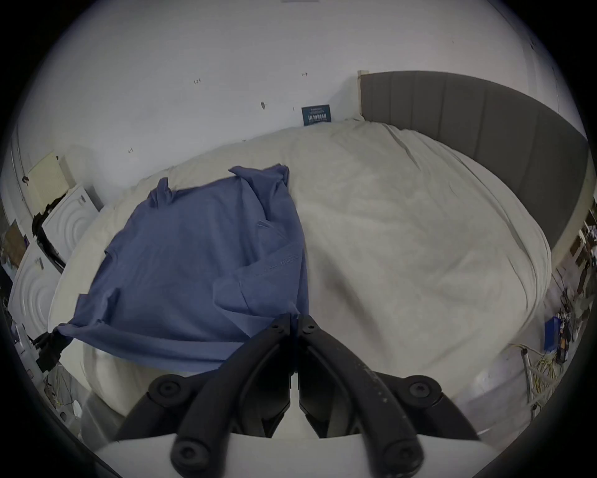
Looking at this photo, is the surface at (450, 297) farther from the camera than the surface at (443, 269)?
A: No
B: Yes
Answer:
A: No
0.7 m: is the surface at (249, 176) farther than that from the camera?
A: No
B: Yes
Answer:
A: No
How far is the surface at (420, 108) from where the picture was taken?
A: 0.607 m
B: 0.410 m
C: 0.277 m
Answer:
B: 0.410 m
